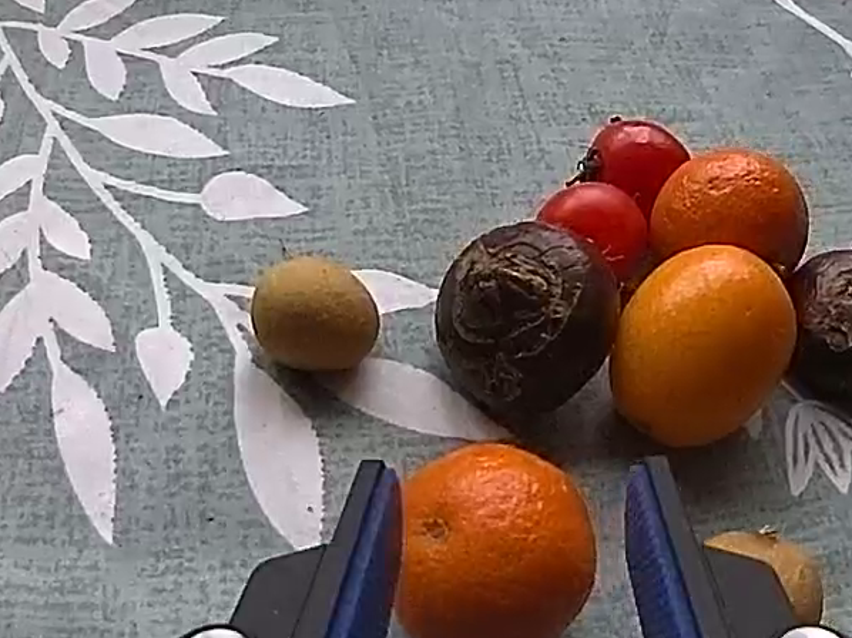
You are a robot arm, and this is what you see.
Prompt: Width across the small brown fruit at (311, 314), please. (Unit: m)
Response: Something like 0.028 m.

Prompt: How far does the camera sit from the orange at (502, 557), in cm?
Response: 12.8 cm from the camera.

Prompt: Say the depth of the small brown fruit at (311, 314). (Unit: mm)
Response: Looks like 183 mm.

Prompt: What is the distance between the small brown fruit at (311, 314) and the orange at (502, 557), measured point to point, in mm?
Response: Estimated: 77 mm.

